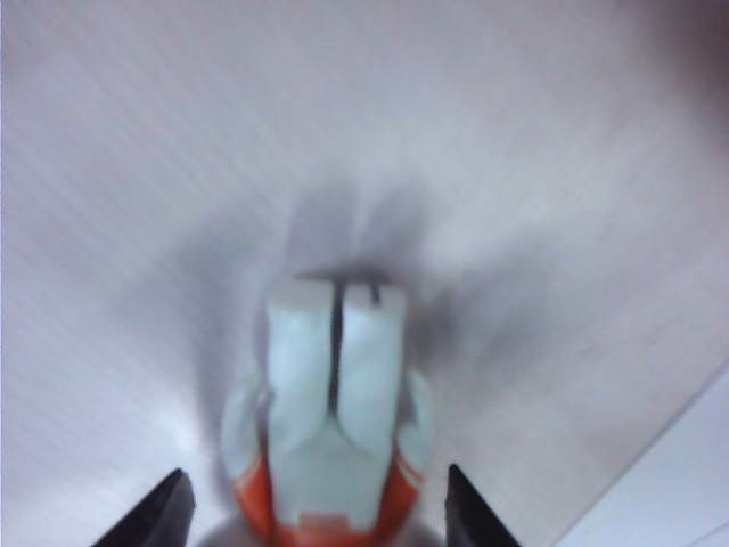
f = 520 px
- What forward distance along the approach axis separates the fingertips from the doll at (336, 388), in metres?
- ~0.006 m
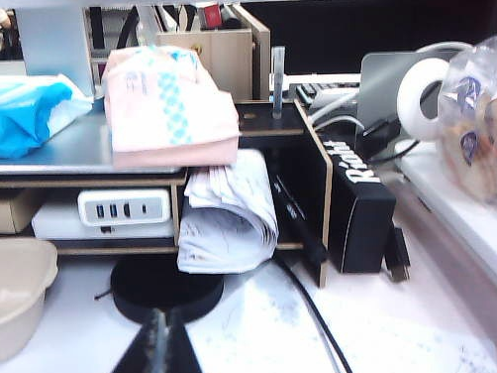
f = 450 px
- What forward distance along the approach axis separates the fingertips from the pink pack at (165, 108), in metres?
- ~0.264 m
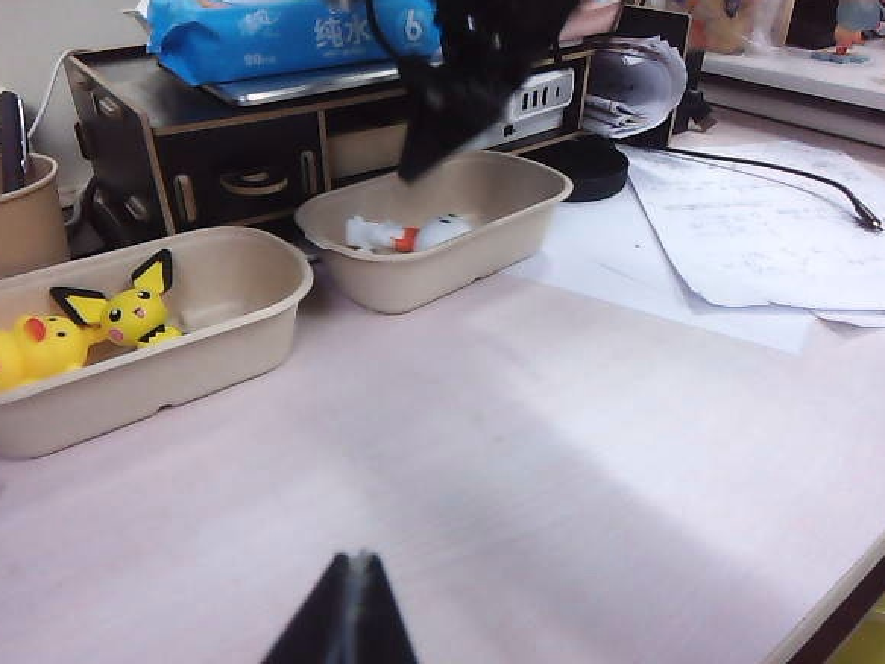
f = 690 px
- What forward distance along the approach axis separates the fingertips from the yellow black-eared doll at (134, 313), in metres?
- ~0.242 m
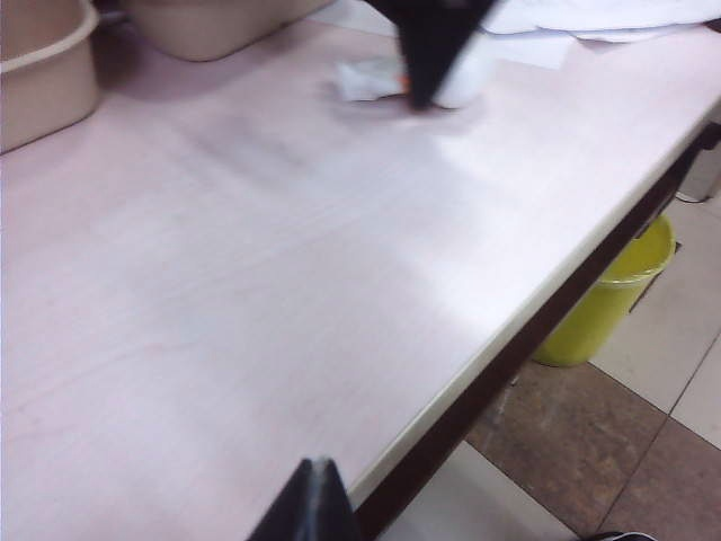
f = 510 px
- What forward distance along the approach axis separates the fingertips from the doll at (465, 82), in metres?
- ~0.234 m
